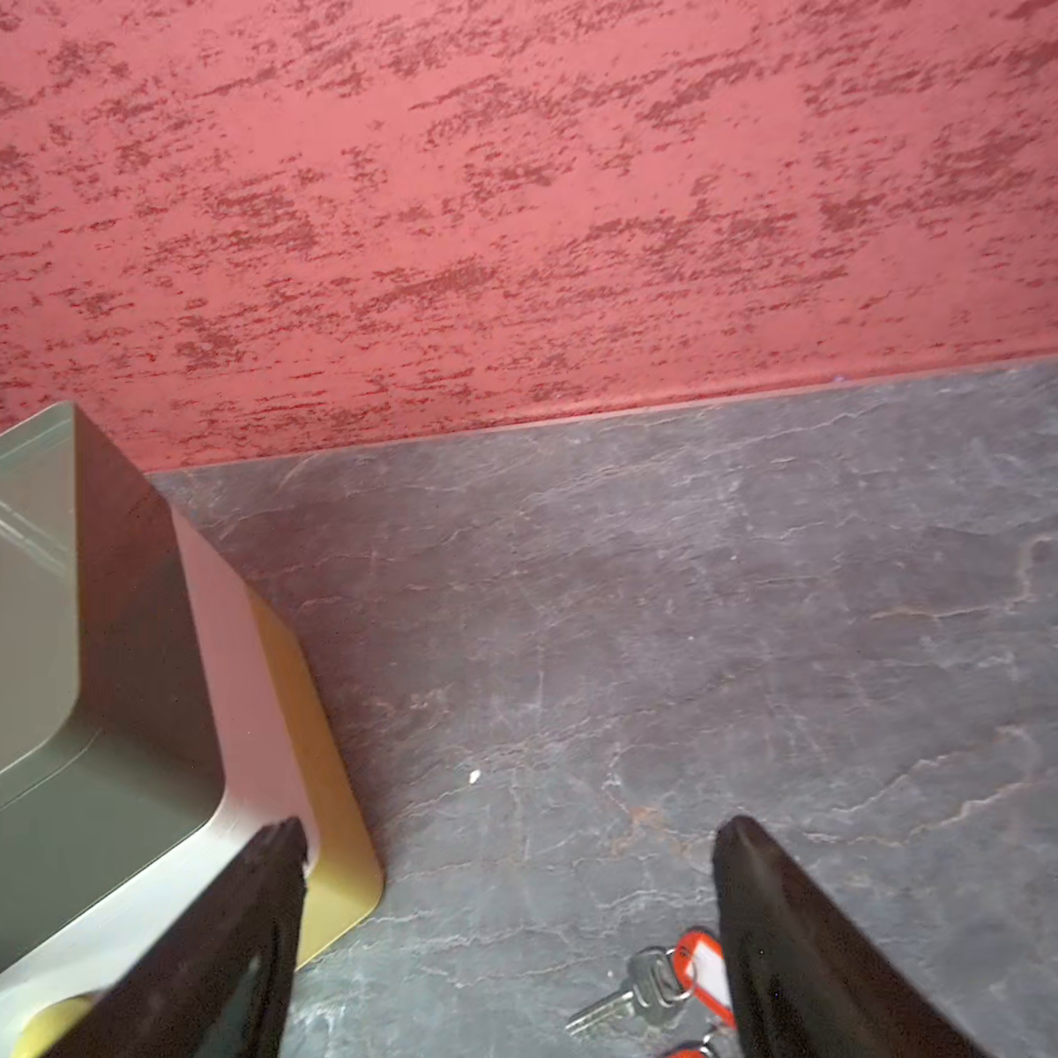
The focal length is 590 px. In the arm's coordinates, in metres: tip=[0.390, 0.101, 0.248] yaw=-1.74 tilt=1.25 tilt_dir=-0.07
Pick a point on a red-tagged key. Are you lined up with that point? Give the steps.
Red-tagged key: pixel (700, 969)
Spot straight below the gripper: (652, 1032)
Offset right in the picture ~ 0.024 m
Offset up in the picture ~ 0.019 m
Picture right, in the arm's axes = (cos(yaw), sin(yaw)) = (cos(-1.74), sin(-1.74)) = (-0.168, -0.986)
Picture up, in the arm's axes = (-sin(yaw), cos(yaw)) = (0.986, -0.168)
Move = offset right * picture right + offset up * picture up = 0.024 * (-0.168, -0.986) + 0.019 * (0.986, -0.168) = (0.015, -0.027) m
Target = tip + move = (0.390, 0.101) + (0.015, -0.027) = (0.405, 0.074) m
Distance to move = sqrt(0.015**2 + (-0.027)**2) = 0.031 m
Lined up (within 0.02 m)? 0.031 >= 0.02, so no
